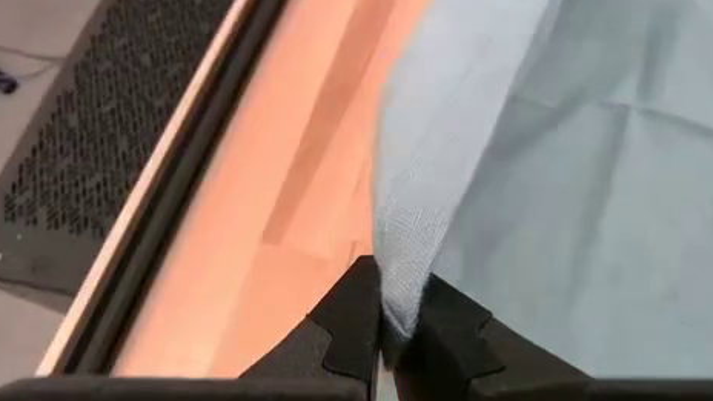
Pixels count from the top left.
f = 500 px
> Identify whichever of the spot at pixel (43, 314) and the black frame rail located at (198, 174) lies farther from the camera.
the spot at pixel (43, 314)
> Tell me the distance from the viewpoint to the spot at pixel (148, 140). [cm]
60.6 centimeters
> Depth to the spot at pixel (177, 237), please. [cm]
30.0 centimeters
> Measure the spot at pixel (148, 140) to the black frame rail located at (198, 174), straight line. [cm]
33.8 centimeters
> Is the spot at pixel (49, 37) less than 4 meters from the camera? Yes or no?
yes
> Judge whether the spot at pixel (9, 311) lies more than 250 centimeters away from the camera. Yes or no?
no
